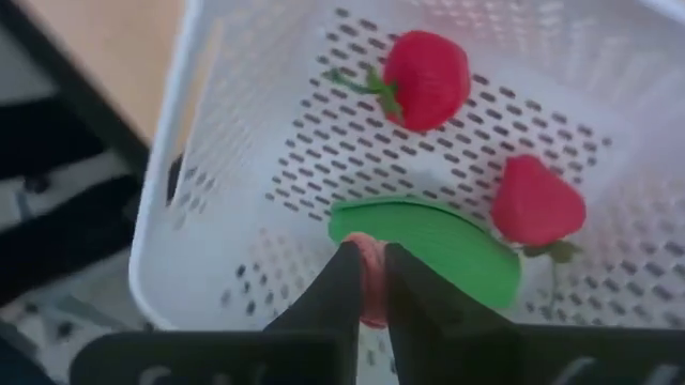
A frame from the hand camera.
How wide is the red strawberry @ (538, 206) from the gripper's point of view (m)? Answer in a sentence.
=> From the image, the width of the red strawberry @ (538, 206) is estimated at 0.038 meters.
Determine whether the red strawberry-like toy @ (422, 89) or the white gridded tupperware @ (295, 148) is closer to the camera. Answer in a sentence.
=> Depth-wise, of the red strawberry-like toy @ (422, 89) and the white gridded tupperware @ (295, 148), the nearer is the red strawberry-like toy.
